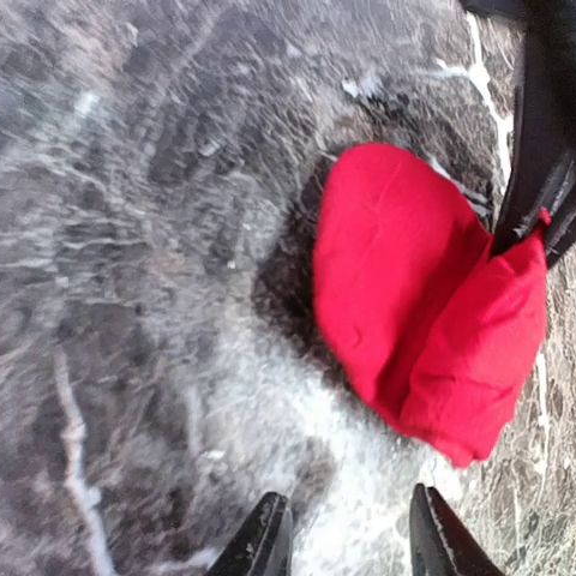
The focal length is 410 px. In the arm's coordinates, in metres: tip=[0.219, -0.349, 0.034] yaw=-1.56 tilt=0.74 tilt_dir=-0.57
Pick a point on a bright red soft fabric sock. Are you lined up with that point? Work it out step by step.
Bright red soft fabric sock: pixel (432, 324)
Where the gripper would land, going straight down: (315, 482)
Error right in the picture ≈ 0.031 m
Error up in the picture ≈ 0.046 m
Picture right, in the arm's axes = (cos(yaw), sin(yaw)) = (cos(-1.56), sin(-1.56)) = (0.011, -1.000)
Picture up, in the arm's axes = (-sin(yaw), cos(yaw)) = (1.000, 0.011)
Move = error right · picture right + error up · picture up = 0.031 · (0.011, -1.000) + 0.046 · (1.000, 0.011) = (0.046, -0.030) m
New position = tip + move = (0.219, -0.349) + (0.046, -0.030) = (0.265, -0.379) m
Distance to move = √(0.046² + (-0.030)²) = 0.055 m
Lined up (within 0.02 m)? 0.055 ≥ 0.02, so no
